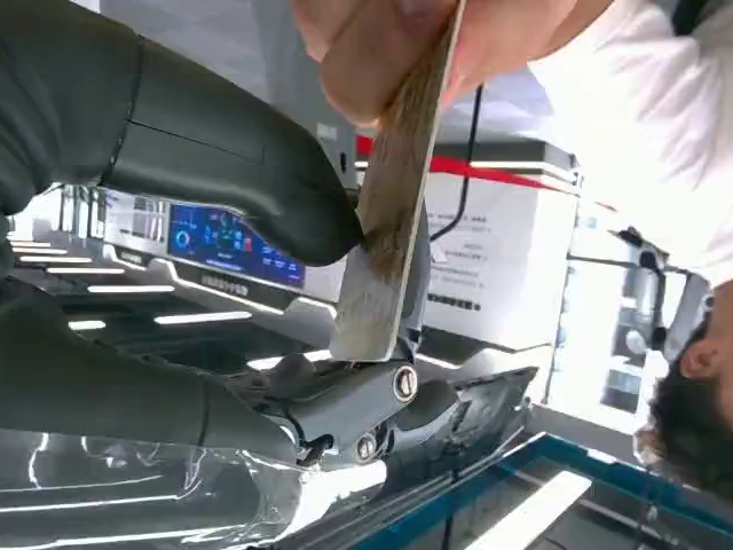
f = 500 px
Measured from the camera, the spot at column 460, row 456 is 335.8 centimetres away.
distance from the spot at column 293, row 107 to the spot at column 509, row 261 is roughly 447.7 centimetres
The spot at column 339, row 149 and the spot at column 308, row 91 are 15.1 centimetres apart.
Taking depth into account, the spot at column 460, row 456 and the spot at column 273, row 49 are 294.8 centimetres apart.
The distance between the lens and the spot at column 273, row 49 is 114.9 centimetres.
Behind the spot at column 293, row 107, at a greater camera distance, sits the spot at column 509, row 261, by 414.8 centimetres.
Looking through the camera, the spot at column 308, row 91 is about 113.8 centimetres away.
